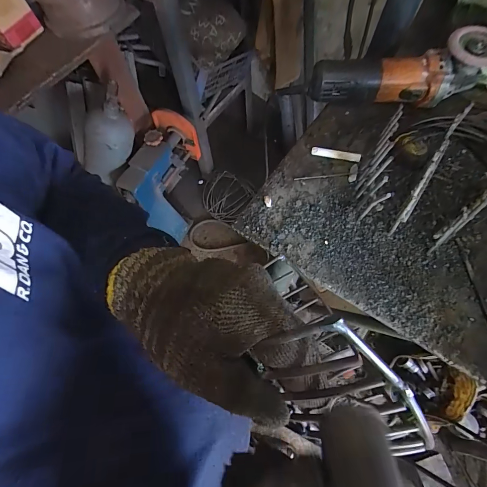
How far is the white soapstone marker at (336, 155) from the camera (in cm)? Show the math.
Opposite edges: (310, 150), (360, 159)
Physical size across the view: about 8.3 cm
Apparent size = sqrt((360 - 310)^2 + (159 - 150)^2) = 51 px
Focal length: about 300 px
Distance = focal length * physical size / apparent size = 300 * 8.3 / 51 = 48.8 cm
